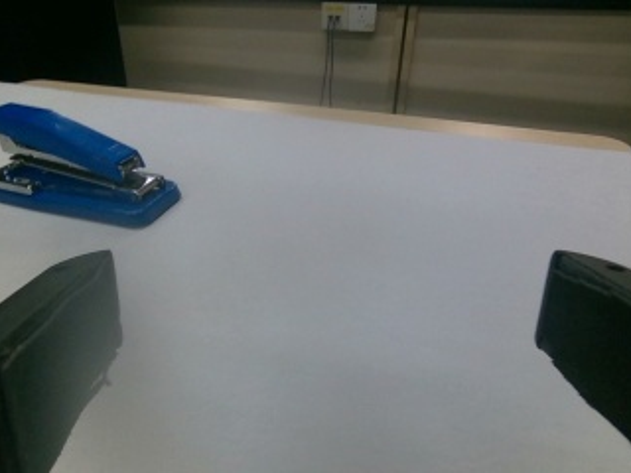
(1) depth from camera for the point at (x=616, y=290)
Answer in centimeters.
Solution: Its depth is about 7.4 centimeters.
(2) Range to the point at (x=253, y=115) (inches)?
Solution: Close to 17.0 inches.
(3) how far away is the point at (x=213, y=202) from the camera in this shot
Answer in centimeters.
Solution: About 28.6 centimeters.
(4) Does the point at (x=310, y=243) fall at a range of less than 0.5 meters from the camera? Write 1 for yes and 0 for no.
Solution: 1
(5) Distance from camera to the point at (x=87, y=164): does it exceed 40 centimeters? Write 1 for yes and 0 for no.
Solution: 0
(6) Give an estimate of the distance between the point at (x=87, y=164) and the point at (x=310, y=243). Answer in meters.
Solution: Approximately 0.147 meters.
